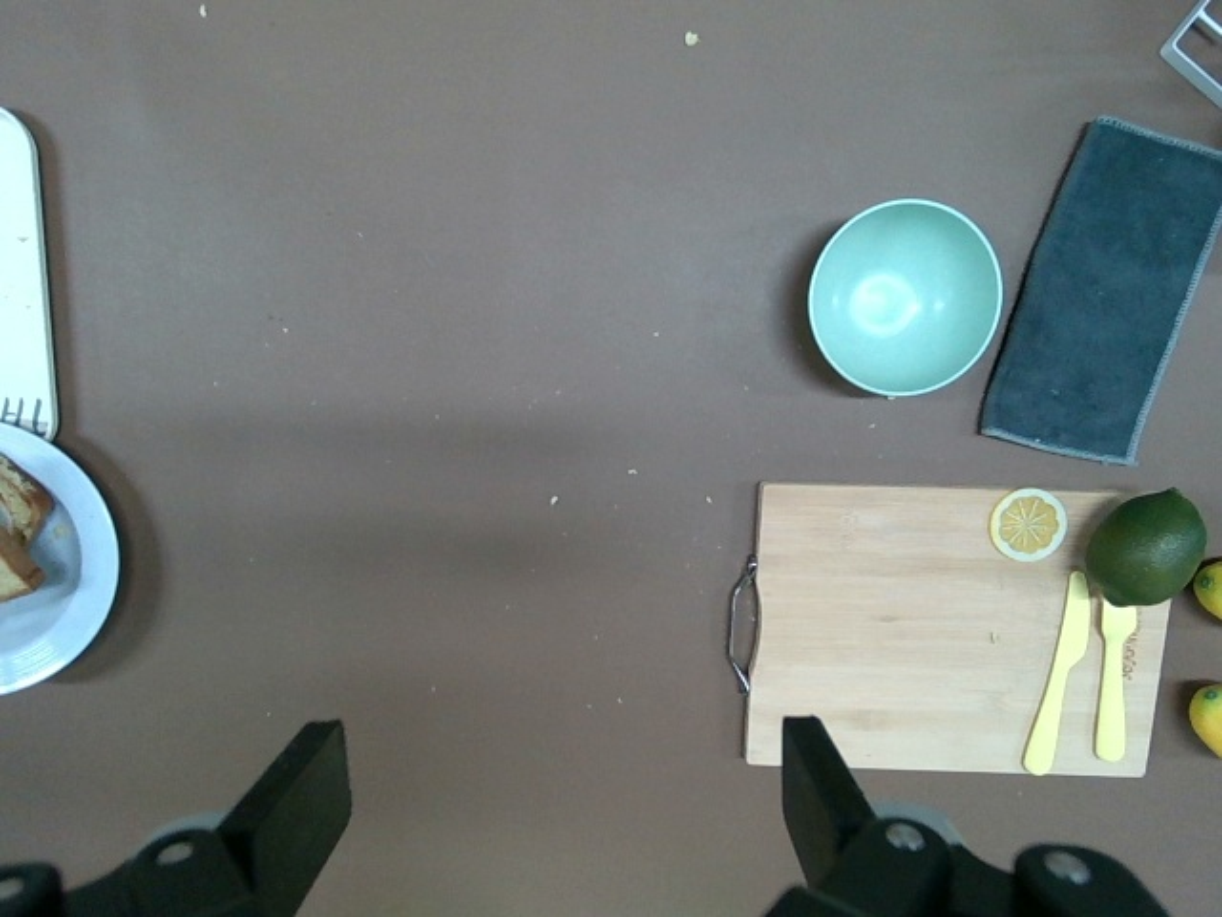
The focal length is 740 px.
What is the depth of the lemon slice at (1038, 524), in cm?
57.4
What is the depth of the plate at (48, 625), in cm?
60.5
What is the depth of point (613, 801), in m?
0.632
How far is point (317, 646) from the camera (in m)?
0.617
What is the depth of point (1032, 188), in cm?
54.7
